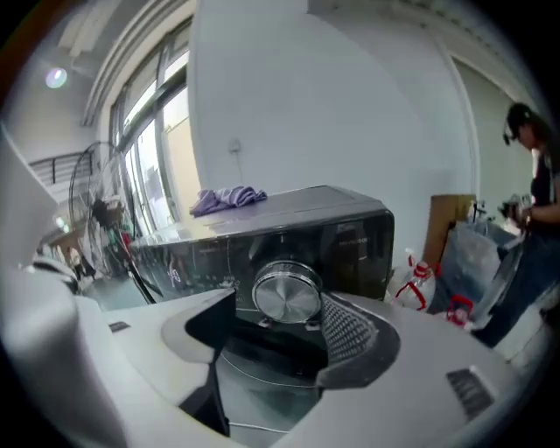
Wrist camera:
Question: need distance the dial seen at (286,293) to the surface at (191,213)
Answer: 47.7 centimetres

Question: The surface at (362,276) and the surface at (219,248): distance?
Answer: 14.1 centimetres

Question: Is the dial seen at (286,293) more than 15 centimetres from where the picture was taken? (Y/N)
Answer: N

